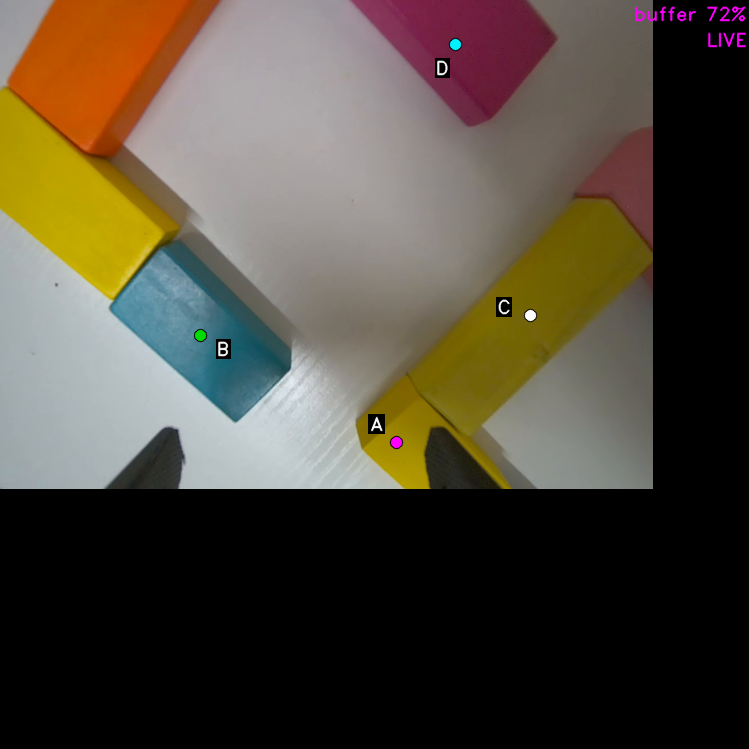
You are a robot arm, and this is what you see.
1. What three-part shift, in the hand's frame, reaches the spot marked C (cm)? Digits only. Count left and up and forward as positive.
(-8.2, 2.5, 3.2)
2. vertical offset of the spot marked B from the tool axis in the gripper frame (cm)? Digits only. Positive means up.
2.2
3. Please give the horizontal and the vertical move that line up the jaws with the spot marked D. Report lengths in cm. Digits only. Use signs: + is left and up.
(-4.7, 10.2)
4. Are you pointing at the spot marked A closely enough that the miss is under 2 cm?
no
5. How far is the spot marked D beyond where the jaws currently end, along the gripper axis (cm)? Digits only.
5.1
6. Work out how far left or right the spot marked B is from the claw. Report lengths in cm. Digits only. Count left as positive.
3.3
